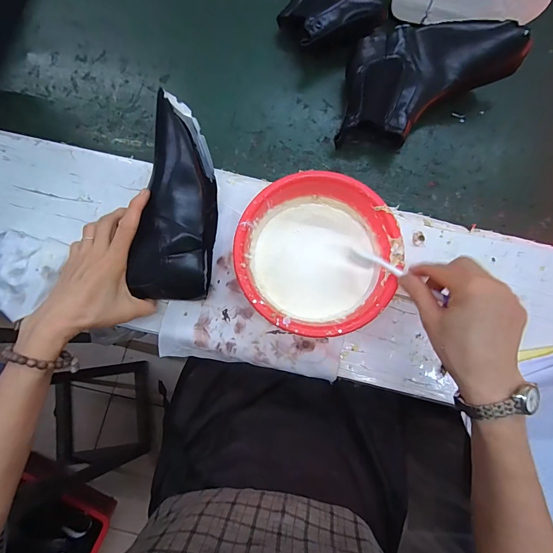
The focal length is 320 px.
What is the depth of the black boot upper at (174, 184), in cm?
40.7
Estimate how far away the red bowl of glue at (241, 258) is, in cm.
40.4
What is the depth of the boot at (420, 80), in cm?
47.8
